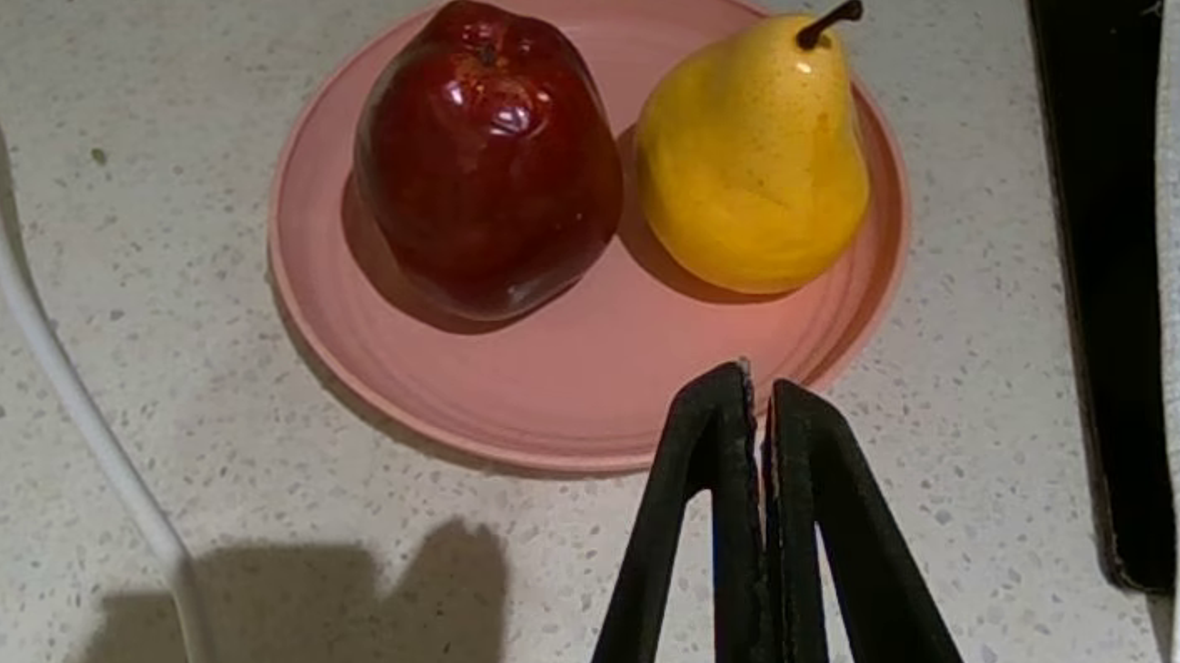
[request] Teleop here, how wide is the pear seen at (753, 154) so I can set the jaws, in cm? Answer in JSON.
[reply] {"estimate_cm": 6.6}
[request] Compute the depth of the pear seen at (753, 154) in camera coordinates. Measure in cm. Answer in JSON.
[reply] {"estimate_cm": 29.2}
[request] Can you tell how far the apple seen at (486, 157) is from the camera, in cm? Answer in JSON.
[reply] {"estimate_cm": 27.4}
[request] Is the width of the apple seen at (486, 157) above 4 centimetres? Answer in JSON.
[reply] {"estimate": true}
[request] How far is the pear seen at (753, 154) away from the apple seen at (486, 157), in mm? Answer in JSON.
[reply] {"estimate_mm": 72}
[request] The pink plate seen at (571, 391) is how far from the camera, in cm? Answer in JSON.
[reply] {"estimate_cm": 32.5}
